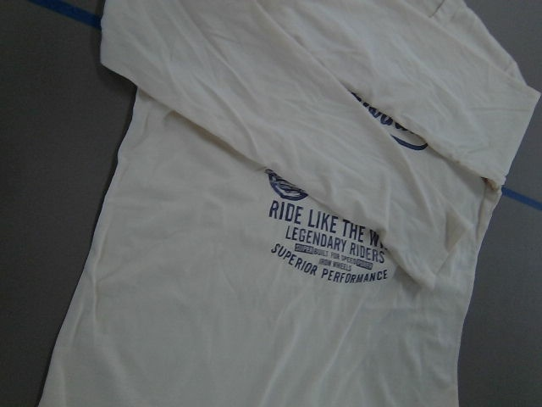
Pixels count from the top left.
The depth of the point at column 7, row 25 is 27 cm.
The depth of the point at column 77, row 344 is 29 cm.
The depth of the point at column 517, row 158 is 50 cm.
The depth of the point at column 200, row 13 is 33 cm.
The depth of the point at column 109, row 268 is 30 cm.
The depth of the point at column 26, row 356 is 28 cm.
